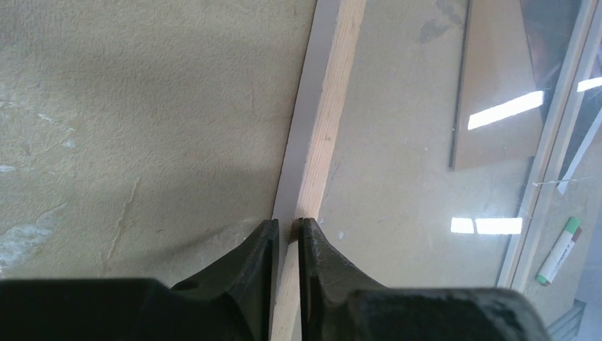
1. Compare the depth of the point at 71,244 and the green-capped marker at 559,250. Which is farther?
The green-capped marker at 559,250 is the more distant one.
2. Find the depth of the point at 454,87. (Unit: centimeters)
Close to 23.5 centimeters.
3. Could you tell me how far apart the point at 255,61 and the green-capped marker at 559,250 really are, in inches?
Roughly 20.8 inches in a straight line.
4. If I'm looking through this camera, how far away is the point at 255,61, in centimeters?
The depth is 14.5 centimeters.
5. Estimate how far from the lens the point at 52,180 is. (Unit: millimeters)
About 111 millimeters from the camera.
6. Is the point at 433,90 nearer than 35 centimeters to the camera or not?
yes
